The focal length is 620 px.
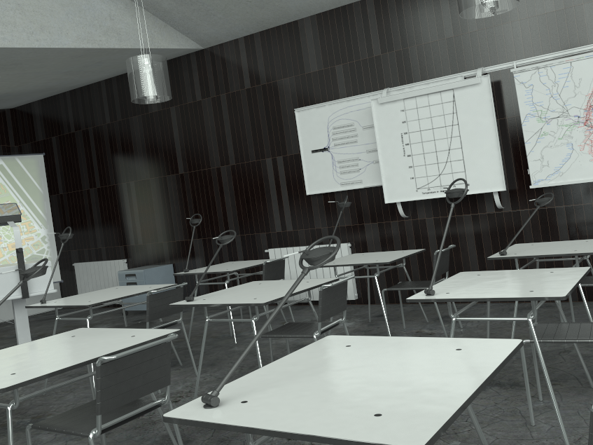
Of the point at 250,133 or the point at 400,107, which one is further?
the point at 250,133

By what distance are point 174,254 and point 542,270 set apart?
5.65 m

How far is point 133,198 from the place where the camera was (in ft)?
28.0

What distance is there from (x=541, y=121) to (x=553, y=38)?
765mm

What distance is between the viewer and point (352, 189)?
6.80 m

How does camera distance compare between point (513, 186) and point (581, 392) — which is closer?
point (581, 392)

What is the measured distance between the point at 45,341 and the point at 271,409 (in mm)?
1733

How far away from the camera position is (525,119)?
5.71 meters

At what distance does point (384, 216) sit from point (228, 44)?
9.52 ft

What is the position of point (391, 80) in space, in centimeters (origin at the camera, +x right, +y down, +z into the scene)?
(99, -148, 648)

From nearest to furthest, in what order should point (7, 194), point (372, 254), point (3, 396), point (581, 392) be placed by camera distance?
point (581, 392) < point (3, 396) < point (372, 254) < point (7, 194)

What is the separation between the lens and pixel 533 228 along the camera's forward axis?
588cm

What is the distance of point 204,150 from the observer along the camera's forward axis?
7.83m

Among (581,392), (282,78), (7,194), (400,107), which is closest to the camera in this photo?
(581,392)

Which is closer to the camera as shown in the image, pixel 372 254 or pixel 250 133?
pixel 372 254

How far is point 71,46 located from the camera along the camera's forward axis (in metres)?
5.94

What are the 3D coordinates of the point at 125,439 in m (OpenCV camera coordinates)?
(-0.94, 1.19, 3.40)

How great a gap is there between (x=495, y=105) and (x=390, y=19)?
1.44 meters

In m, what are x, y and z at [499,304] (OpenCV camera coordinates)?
(1.94, 0.78, 6.05)

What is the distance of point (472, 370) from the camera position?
5.61 feet

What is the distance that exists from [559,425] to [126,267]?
22.9 feet

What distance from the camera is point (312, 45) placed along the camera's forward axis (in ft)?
22.8

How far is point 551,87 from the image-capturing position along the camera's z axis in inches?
219
